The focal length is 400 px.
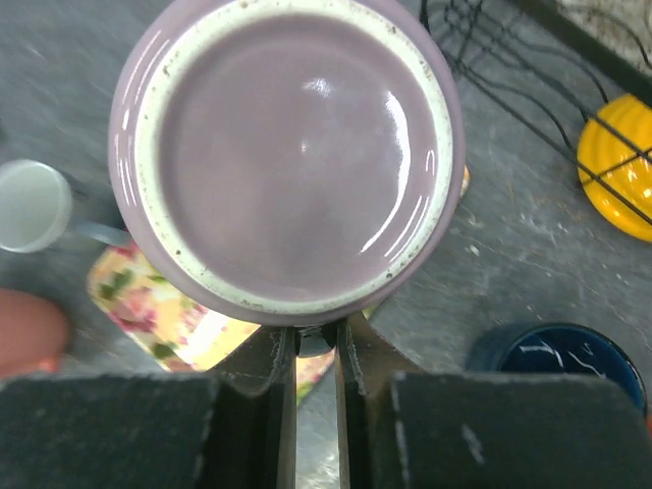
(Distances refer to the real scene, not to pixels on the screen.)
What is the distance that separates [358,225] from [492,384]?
0.064 m

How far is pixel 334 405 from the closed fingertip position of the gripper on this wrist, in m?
0.211

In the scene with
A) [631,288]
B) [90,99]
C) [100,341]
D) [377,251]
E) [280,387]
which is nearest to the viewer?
[280,387]

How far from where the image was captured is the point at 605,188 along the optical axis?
0.293 metres

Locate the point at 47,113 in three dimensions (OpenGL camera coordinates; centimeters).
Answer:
(-28.1, 13.3, -39.8)

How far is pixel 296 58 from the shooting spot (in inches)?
3.31

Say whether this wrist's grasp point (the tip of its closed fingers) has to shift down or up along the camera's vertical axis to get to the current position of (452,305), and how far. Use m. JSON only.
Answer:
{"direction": "down", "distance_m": 0.029}

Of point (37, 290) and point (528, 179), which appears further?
point (37, 290)

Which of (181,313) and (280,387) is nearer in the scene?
(280,387)

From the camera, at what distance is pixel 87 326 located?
1.177 feet

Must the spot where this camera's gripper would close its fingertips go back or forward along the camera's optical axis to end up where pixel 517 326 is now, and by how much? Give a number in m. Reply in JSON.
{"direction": "forward", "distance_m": 0.143}

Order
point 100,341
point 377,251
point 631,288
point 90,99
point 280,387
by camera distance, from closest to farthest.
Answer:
point 280,387
point 377,251
point 631,288
point 100,341
point 90,99

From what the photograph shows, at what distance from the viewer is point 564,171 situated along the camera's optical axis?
1.114 ft

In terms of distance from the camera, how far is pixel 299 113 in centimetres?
8.7

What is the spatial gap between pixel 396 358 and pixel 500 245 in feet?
0.934

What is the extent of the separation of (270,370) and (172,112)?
55 mm

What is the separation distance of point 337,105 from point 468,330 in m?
0.284

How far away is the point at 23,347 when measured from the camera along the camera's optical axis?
30.0 centimetres

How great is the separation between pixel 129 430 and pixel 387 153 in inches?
3.04

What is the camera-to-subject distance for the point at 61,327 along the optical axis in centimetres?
35.1

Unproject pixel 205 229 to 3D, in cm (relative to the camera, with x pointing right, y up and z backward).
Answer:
(-2.6, 0.3, -8.6)

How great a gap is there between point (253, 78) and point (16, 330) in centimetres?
31.7

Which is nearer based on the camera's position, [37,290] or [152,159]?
[152,159]

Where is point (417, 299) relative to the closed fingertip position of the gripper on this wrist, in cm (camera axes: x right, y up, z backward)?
(8.0, -2.5, -18.6)

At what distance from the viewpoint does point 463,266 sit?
1.102 feet

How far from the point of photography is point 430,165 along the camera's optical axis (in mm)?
93

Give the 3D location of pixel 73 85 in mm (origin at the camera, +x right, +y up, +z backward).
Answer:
(-255, 163, -401)
